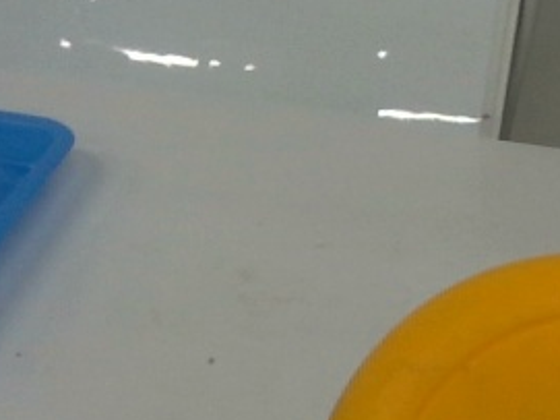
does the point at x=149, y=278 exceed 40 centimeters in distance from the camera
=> Yep.
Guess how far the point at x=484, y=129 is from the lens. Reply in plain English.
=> Depth: 76.6 centimeters.
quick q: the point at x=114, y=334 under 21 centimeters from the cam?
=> Nope.
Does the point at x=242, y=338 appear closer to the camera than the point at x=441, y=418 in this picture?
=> Nope.
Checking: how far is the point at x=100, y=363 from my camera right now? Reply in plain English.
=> Roughly 48.1 centimeters.
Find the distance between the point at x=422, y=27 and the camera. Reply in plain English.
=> 76.0 centimeters from the camera.
